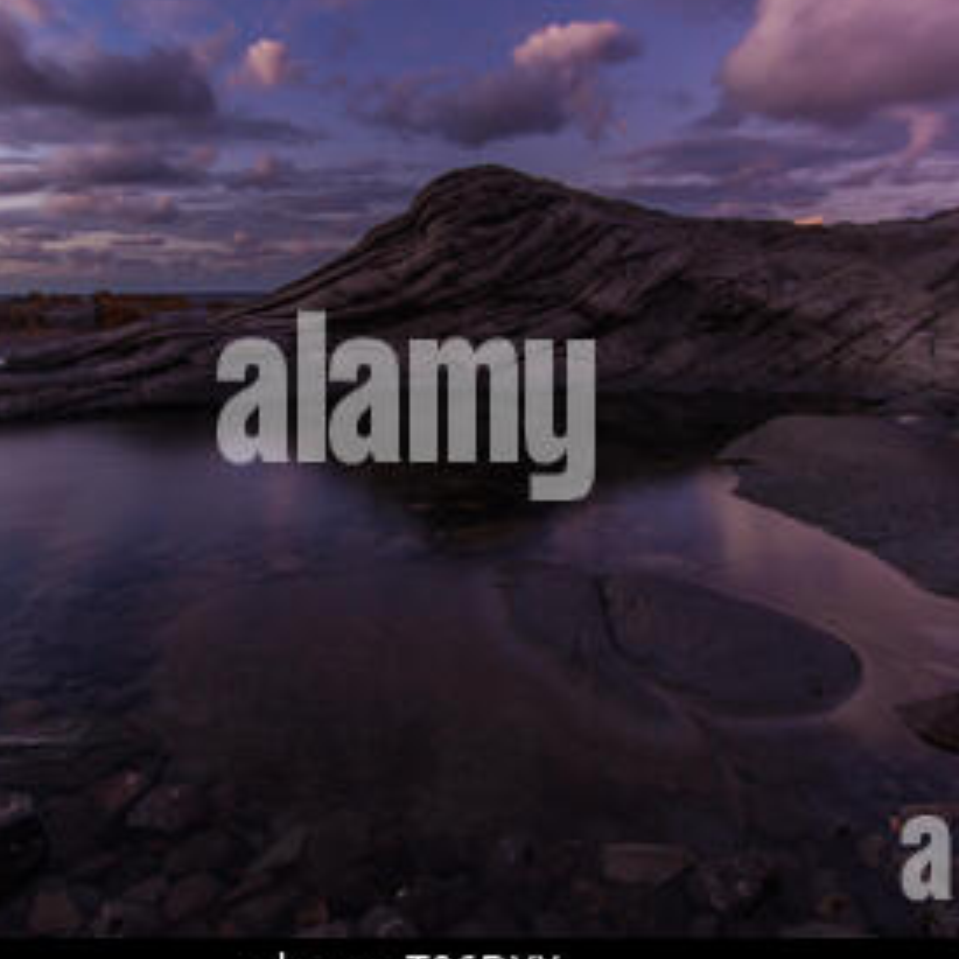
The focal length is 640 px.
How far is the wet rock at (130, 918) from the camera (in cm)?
312.8
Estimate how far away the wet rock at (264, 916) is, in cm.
316.2
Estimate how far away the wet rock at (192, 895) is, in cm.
325.2
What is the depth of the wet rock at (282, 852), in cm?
353.1
